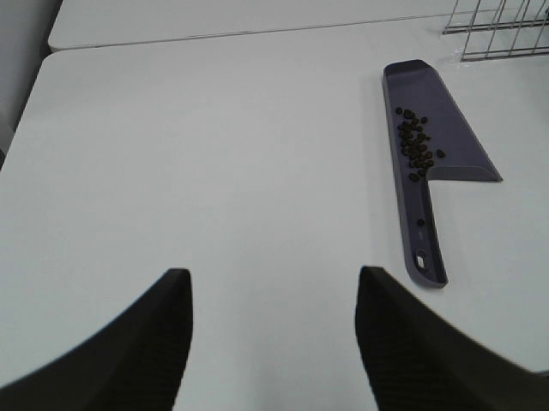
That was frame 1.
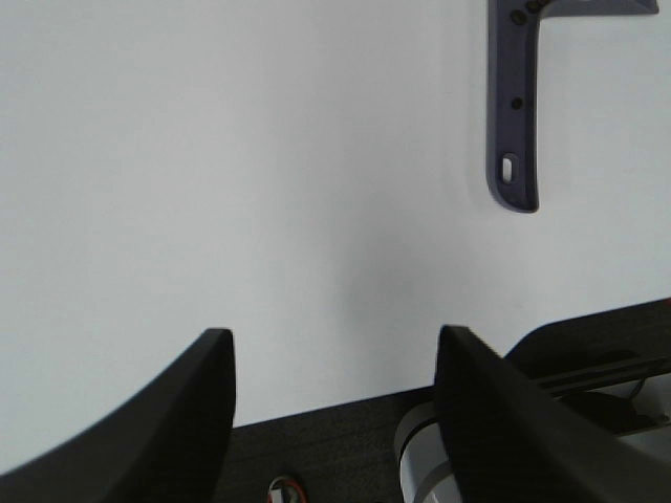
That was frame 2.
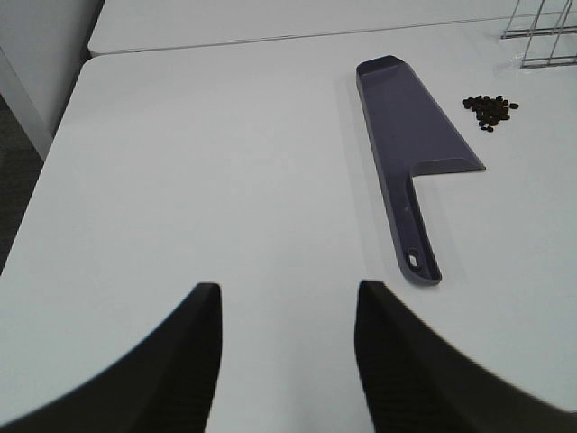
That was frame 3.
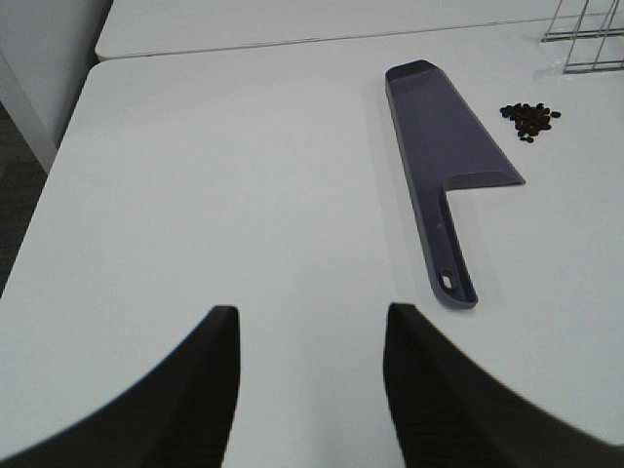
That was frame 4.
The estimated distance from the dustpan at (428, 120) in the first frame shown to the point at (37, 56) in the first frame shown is 60.7 centimeters.
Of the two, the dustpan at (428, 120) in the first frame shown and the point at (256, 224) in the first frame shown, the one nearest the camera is the point at (256, 224) in the first frame shown.
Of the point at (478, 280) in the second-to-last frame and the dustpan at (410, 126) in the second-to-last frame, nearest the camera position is the point at (478, 280) in the second-to-last frame.
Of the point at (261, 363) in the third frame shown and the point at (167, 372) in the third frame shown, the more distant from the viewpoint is the point at (261, 363) in the third frame shown.
